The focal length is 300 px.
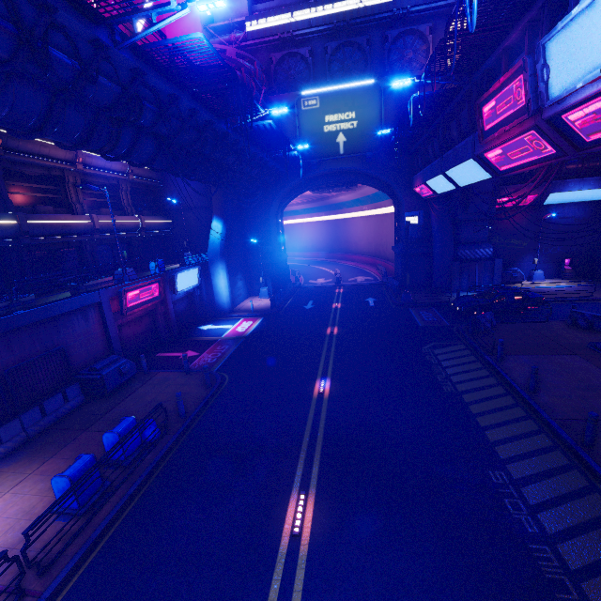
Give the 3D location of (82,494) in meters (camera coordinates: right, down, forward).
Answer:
(-5.97, 5.30, 8.21)

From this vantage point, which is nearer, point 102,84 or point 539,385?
point 102,84

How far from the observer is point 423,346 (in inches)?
666

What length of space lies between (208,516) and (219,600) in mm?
2021

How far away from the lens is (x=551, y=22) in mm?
8328

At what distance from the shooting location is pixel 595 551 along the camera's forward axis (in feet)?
20.9

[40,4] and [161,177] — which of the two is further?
[161,177]

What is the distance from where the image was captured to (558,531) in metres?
6.84

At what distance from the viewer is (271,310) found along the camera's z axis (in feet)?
86.6

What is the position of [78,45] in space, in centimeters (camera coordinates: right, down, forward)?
(-594, -681, 803)

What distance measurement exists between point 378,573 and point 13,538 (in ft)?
29.5

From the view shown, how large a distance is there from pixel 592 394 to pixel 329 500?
35.1 ft

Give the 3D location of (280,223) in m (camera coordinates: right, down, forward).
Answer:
(-2.35, -9.03, 35.03)

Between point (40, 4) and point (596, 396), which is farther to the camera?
point (596, 396)

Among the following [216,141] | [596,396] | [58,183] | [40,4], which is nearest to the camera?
[40,4]

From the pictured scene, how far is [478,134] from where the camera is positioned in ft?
39.7

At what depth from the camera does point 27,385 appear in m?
12.1

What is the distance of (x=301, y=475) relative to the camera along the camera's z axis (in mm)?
8961

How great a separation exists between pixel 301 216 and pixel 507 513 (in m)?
61.6

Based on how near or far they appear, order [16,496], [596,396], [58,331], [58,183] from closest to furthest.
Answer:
1. [16,496]
2. [596,396]
3. [58,331]
4. [58,183]

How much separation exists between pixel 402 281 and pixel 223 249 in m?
17.3

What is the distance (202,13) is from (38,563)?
39031mm

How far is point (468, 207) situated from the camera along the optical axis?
2530 centimetres
